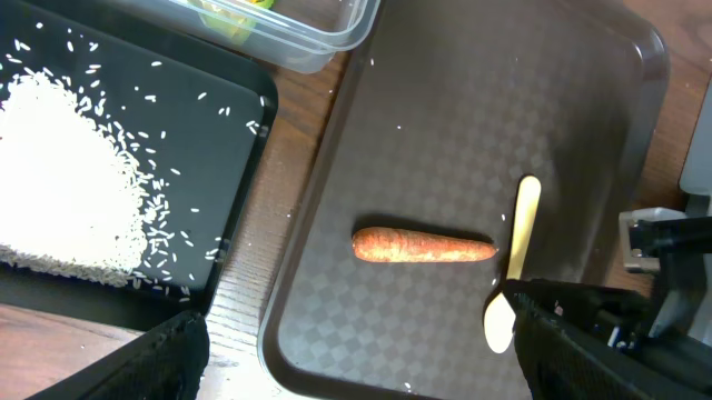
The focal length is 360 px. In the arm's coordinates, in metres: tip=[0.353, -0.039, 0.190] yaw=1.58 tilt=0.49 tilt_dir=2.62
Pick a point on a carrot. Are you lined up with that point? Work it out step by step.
Carrot: at (384, 245)
Where the gripper would land: (291, 233)
Gap right in the image ≈ 0.070 m
Gap up in the image ≈ -0.008 m
Image right, in the arm's axes = (cos(yaw), sin(yaw)) = (cos(1.58), sin(1.58)) = (-0.009, 1.000)
Image up, in the arm's axes = (-sin(yaw), cos(yaw)) = (-1.000, -0.009)
Move = gap right · image right + gap up · image up = 0.070 · (-0.009, 1.000) + (-0.008) · (-1.000, -0.009) = (0.007, 0.070) m
Goal = tip + move = (0.353, -0.039) + (0.007, 0.070) = (0.360, 0.031) m
Distance to move = √(0.007² + 0.070²) = 0.070 m
Lined up (within 0.02 m)? 0.070 ≥ 0.02, so no
